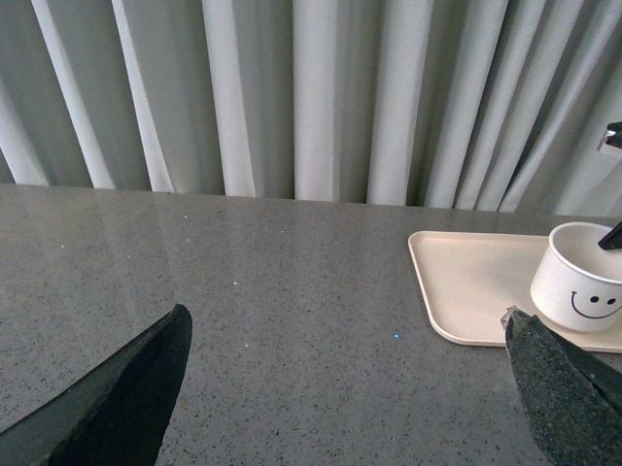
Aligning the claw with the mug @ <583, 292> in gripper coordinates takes 0.261 m right and 0.166 m down.
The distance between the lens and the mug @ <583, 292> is 0.378 m.
